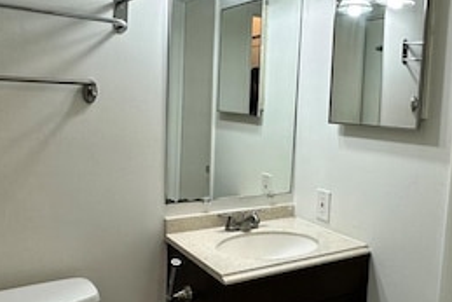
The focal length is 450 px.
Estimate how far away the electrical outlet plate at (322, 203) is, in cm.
197.8
